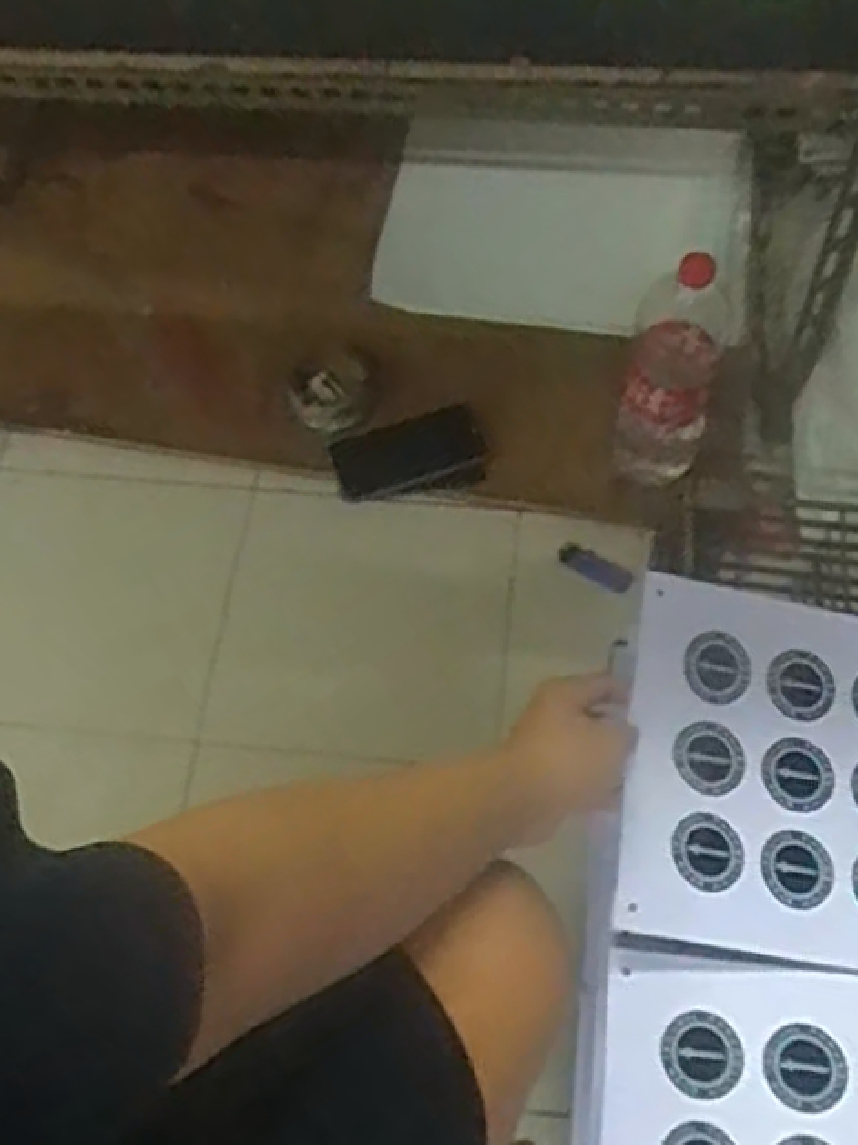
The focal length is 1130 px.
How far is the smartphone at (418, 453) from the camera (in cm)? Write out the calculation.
Edges: (336, 480), (485, 435)
Physical span across the line of sight ≈ 17.2 cm
Span in the image = √((485 − 336)² + (480 − 435)²) = 156 px
Distance = focal length × physical span / span in the image = 1130 × 17.2 / 156 = 124.6 cm
